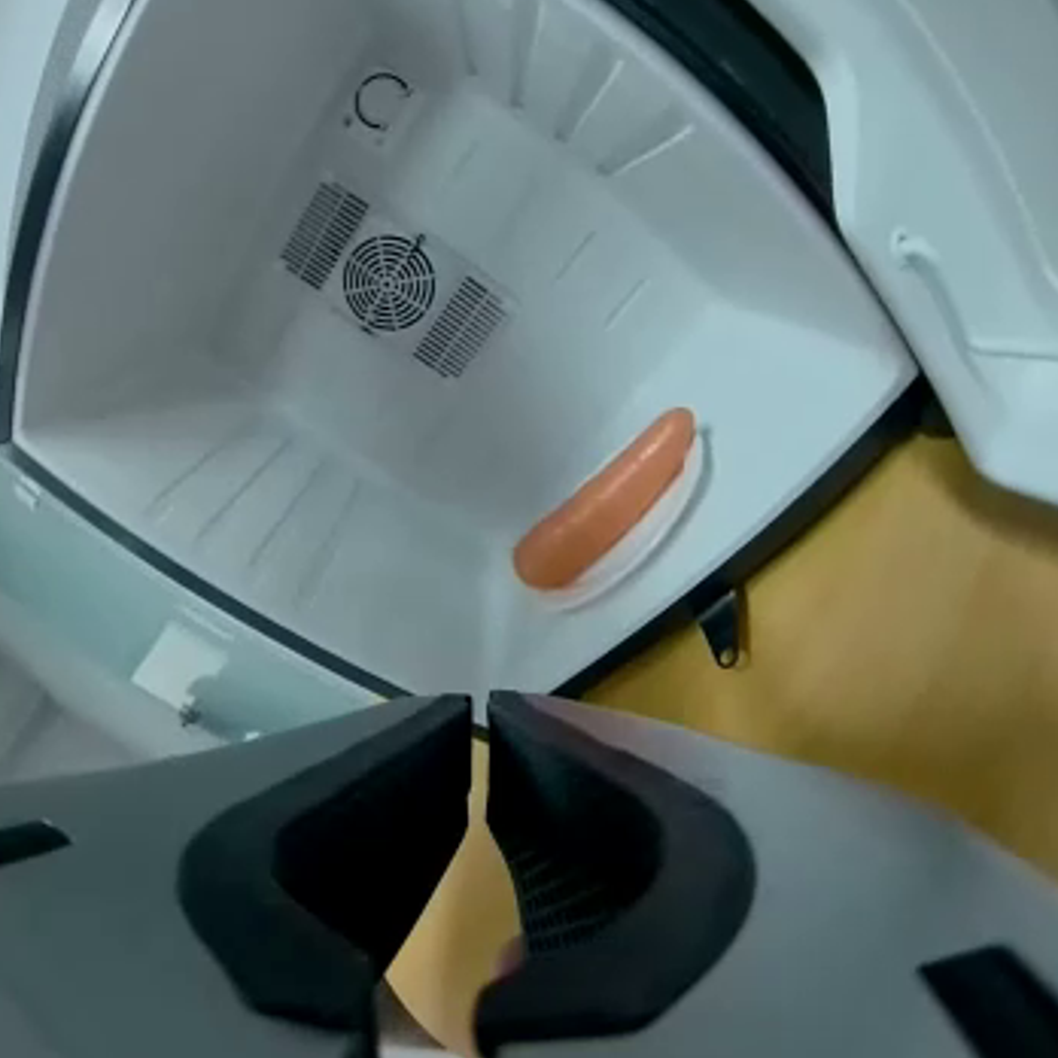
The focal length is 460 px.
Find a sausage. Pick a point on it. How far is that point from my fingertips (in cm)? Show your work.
Where the fingertips would meet: at (458, 684), depth ≈ 10.7 cm
Sausage: at (621, 494), depth ≈ 30.6 cm
Forward = object depth - fingertip depth = 30.6 - 10.7 = 19.9 cm
Right of the fingertips ≈ 9.9 cm
Down from the fingertips ≈ -3.5 cm
Distance = sqrt(forward^2 + right^2 + down^2) = sqrt(19.9^2 + 9.9^2 + (-3.5)^2) = 22.5 cm
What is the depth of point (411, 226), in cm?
35.9
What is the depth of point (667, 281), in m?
0.372
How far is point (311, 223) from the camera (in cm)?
35.8
